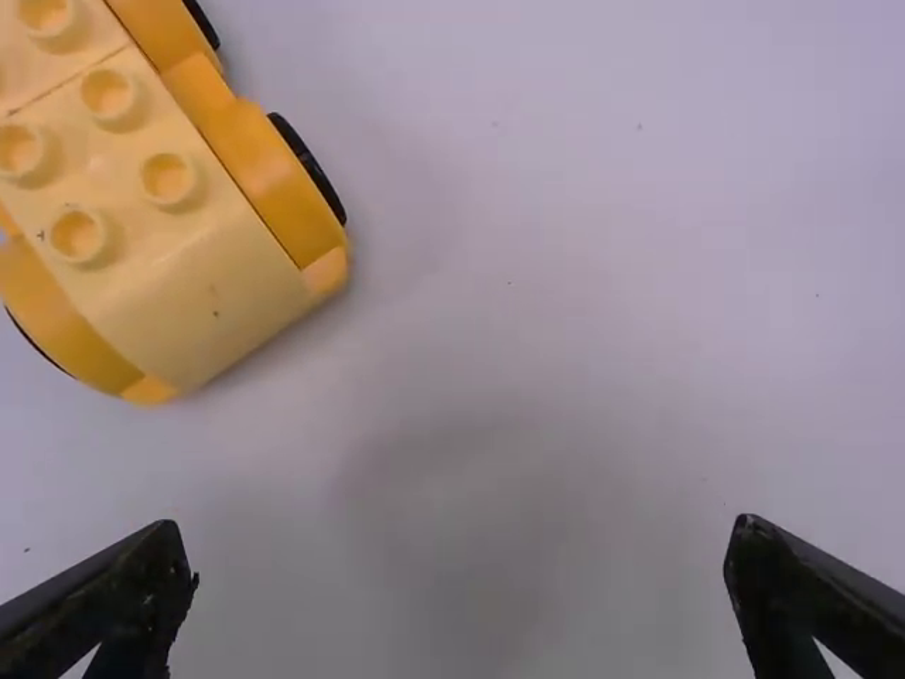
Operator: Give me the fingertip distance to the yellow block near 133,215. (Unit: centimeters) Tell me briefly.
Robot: 7.6 cm in a straight line.
